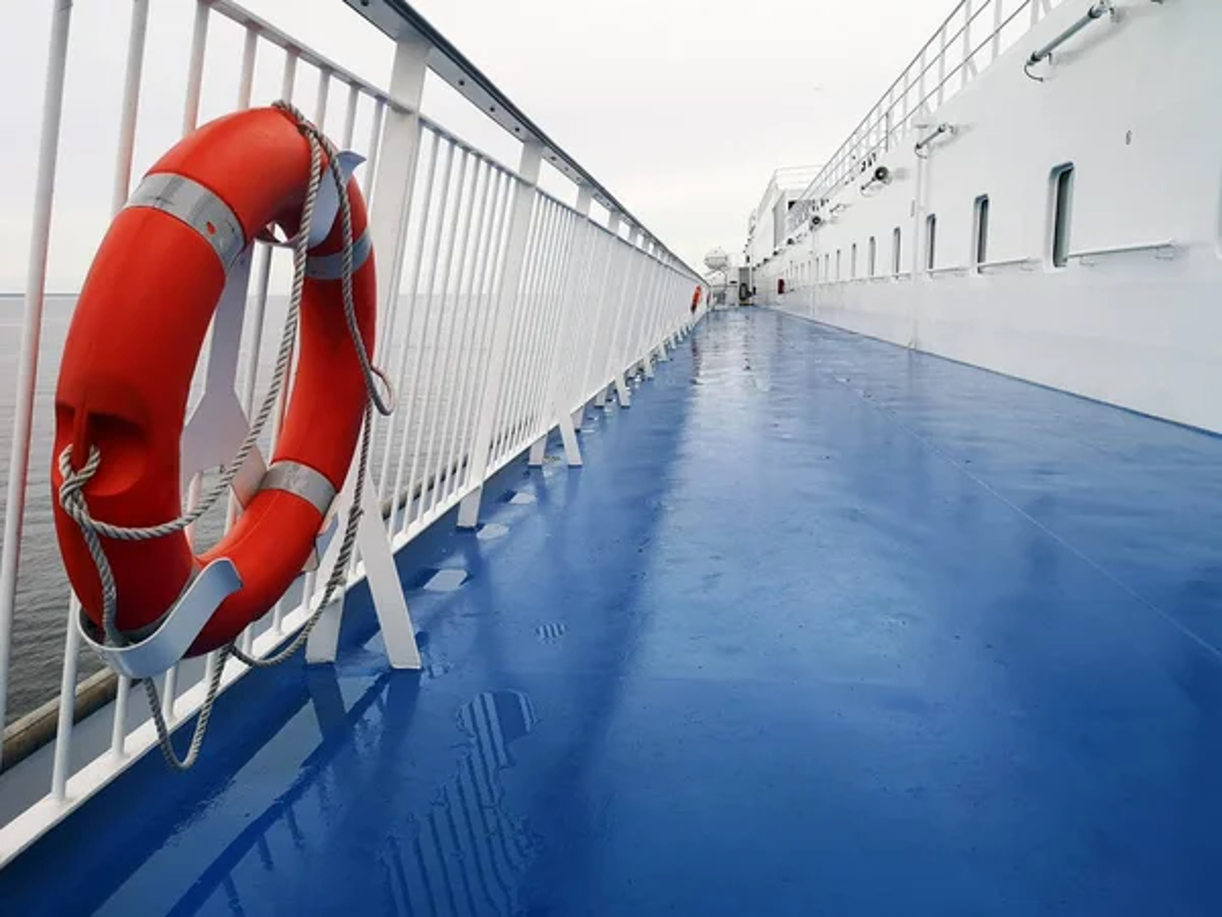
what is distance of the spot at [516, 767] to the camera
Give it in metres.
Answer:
around 2.01 metres
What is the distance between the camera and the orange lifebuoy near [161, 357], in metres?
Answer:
around 1.42 metres
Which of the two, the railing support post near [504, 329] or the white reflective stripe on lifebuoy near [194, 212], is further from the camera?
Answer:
the railing support post
